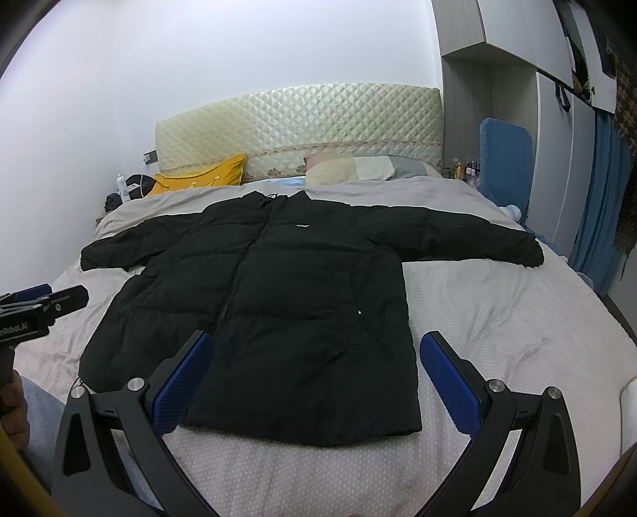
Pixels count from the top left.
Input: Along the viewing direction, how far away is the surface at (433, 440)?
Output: ~18.1cm
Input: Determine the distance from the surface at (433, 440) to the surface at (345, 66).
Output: ~151.0cm
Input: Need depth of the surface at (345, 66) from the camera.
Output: ~102.3cm
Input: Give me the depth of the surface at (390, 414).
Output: ~19.0cm
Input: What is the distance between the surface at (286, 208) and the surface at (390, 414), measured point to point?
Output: ~57.8cm
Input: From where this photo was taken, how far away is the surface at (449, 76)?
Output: ~93.0cm
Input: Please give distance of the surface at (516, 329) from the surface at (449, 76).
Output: ~139.1cm
